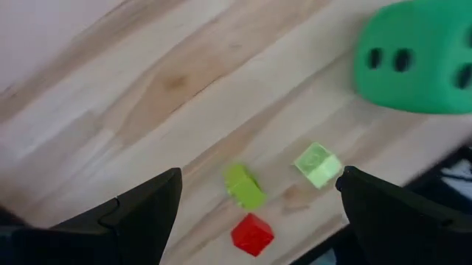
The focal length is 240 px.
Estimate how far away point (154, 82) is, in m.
0.192
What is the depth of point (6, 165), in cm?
19.0
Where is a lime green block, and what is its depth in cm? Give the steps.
Pixel: (318, 165)
Opposite edges: (305, 150), (332, 177)
Span in pixels = √((332 − 305)² + (177 − 150)²) = 38 px
Physical span ≈ 3.7 cm
Depth = focal length × physical span ÷ span in pixels = 240 × 3.7 ÷ 38 = 23.4 cm
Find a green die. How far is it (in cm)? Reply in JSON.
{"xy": [414, 59], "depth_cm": 16.1}
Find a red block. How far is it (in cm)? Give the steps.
Pixel: (253, 234)
Opposite edges: (239, 248), (264, 222)
Span in pixels = √((264 − 239)² + (248 − 222)²) = 36 px
Physical span ≈ 3.7 cm
Depth = focal length × physical span ÷ span in pixels = 240 × 3.7 ÷ 36 = 24.7 cm
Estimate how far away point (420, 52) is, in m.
0.156
